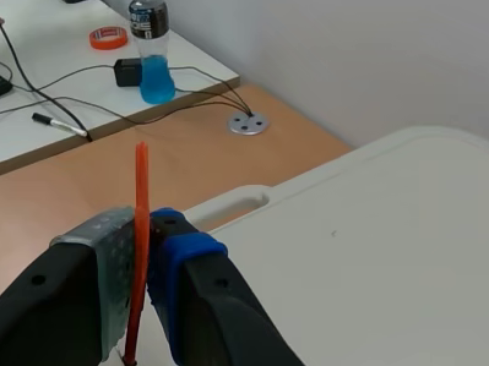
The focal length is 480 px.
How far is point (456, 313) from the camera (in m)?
0.326
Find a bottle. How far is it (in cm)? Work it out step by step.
Position in the image: (150, 22)
Edge pixels: (136, 42), (168, 39)
Size in pixels = sqrt((168 - 136)^2 + (42 - 39)^2) = 32 px
Physical size: about 5.8 cm
Depth = focal length * physical size / size in pixels = 480 * 5.8 / 32 = 87.0 cm
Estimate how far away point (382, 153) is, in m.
0.449
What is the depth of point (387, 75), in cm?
69.3
